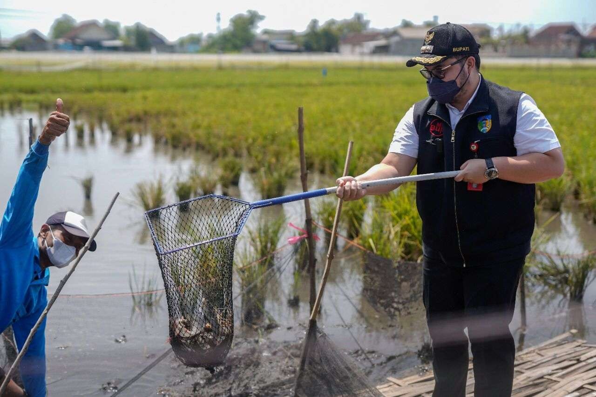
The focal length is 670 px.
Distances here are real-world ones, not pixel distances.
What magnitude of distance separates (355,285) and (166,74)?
1190 inches

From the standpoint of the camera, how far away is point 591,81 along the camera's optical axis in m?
30.1

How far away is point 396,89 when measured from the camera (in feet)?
82.6

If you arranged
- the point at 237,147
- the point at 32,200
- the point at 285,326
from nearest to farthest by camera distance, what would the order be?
the point at 32,200 < the point at 285,326 < the point at 237,147

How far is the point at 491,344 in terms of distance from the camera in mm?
2691

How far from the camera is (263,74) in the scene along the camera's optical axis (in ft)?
119

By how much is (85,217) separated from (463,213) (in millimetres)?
5753

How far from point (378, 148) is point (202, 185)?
10.0 feet

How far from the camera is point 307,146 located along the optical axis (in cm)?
1063

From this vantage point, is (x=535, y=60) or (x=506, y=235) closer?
(x=506, y=235)

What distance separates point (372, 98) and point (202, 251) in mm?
17959

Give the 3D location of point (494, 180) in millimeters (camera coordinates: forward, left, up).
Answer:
(2645, -782, 70)

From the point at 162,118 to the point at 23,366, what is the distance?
44.5 ft

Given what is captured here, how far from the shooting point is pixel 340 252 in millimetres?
5938

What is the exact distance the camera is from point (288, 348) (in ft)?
13.5

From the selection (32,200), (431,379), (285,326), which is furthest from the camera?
(285,326)

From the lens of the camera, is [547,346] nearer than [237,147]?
Yes

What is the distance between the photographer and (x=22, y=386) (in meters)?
3.14

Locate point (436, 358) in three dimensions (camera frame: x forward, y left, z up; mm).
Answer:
(2949, -612, -708)

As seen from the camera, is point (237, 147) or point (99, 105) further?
point (99, 105)

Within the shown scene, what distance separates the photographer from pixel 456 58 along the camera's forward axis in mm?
2627

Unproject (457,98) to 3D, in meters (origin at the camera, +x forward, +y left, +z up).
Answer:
(2.69, -0.64, 0.40)

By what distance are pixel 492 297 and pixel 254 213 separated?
476cm
